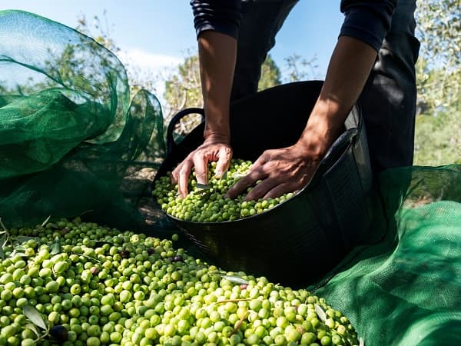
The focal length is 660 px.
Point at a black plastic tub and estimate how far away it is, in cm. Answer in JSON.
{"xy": [301, 216], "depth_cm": 129.3}
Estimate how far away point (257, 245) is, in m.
1.322
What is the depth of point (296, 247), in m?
1.331
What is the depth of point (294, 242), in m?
1.322
